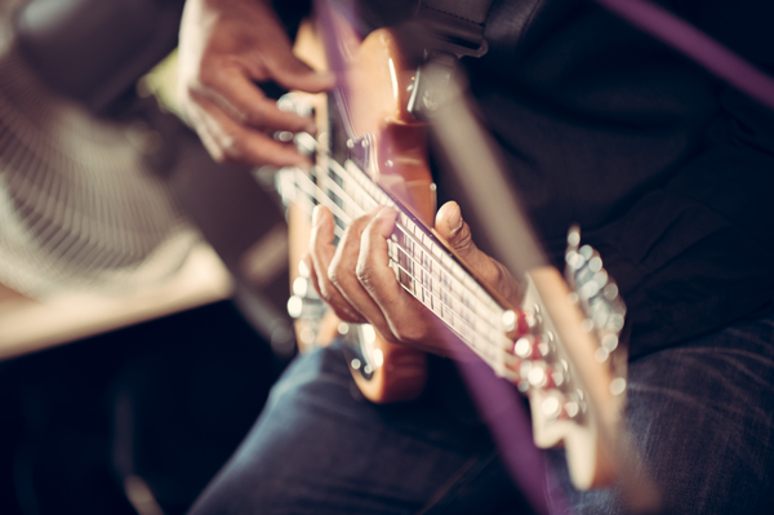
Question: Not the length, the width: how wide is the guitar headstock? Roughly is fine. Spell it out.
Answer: eleven centimetres

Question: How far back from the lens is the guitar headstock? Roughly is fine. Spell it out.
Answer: forty-seven centimetres

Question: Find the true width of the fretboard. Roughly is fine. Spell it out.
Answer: five centimetres

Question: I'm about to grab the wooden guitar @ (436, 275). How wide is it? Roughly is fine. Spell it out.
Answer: twenty-eight centimetres

